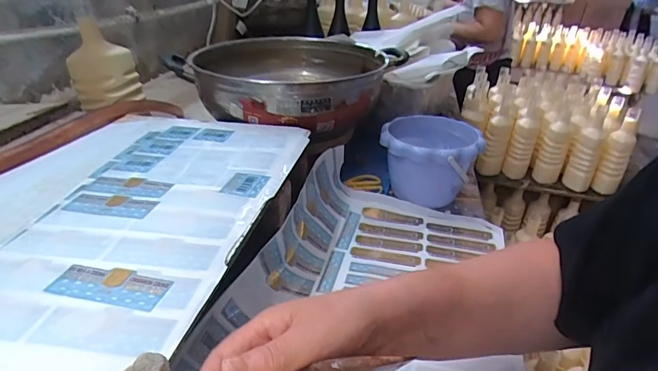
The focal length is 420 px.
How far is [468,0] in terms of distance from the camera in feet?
6.514

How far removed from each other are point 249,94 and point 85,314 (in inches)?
14.13

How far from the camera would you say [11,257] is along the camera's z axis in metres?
0.359

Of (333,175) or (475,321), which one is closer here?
(475,321)

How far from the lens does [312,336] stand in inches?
10.02

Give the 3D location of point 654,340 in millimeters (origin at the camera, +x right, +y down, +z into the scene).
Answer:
(182, 87, 236)

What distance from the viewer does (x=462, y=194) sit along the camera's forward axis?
2.311ft

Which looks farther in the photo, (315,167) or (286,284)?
(315,167)

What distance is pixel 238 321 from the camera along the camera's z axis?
1.437 feet

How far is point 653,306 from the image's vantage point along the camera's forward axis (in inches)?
9.54

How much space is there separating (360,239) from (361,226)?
2.7 cm

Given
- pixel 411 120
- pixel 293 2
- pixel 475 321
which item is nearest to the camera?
pixel 475 321

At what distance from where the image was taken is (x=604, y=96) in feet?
4.478

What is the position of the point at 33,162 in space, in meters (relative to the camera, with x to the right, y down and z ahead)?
(-0.361, -0.028, 0.515)

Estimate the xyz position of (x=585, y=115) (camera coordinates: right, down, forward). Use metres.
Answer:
(0.793, -0.216, 1.303)

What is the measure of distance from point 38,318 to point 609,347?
38.9cm

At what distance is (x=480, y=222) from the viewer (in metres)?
0.632

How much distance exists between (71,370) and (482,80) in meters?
1.410

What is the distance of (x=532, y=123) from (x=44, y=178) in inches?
49.63

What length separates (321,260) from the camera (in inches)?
21.76

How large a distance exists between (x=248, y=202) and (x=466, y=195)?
42.0 centimetres

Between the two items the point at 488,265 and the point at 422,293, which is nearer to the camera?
the point at 422,293

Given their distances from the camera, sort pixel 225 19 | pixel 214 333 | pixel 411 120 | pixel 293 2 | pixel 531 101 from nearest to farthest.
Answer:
pixel 214 333, pixel 411 120, pixel 225 19, pixel 531 101, pixel 293 2
